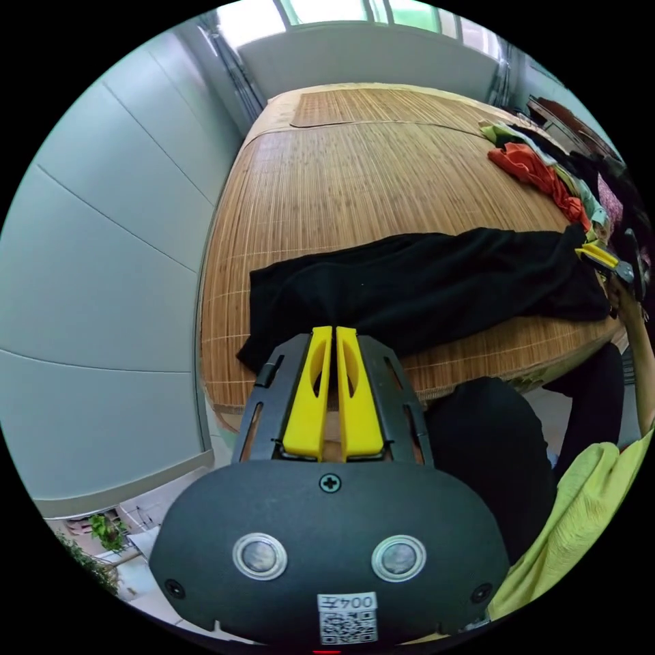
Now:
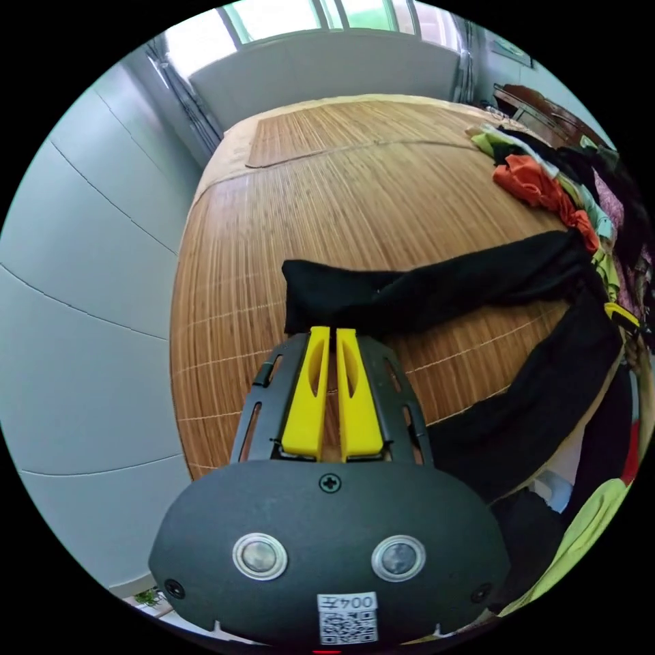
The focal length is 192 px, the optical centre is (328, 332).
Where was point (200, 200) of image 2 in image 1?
[248, 147]
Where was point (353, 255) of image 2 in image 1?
[360, 178]
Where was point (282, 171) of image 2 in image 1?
[318, 130]
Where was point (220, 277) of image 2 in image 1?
[265, 182]
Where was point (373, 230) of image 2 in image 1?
[377, 168]
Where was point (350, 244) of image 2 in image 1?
[359, 173]
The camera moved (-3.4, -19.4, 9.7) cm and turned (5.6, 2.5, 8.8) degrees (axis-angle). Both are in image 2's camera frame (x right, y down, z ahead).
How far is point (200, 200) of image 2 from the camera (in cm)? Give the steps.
Same point in image 1: (248, 147)
Lens distortion: too large to triangulate
Estimated depth: about 35.9 cm
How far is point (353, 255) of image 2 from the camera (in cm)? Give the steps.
Same point in image 1: (360, 178)
Lens distortion: too large to triangulate
Estimated depth: about 27.9 cm
